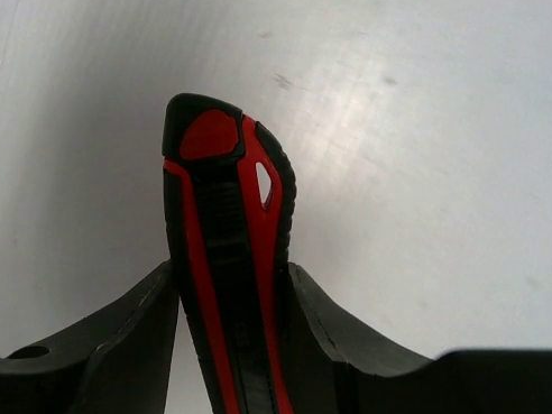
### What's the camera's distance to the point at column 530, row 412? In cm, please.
3 centimeters

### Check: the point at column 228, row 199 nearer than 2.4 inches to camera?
no

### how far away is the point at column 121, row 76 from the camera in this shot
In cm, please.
18 centimeters

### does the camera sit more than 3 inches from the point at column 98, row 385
no

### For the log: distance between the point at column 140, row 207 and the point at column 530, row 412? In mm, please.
182 millimeters

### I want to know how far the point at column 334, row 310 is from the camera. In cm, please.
10 centimeters

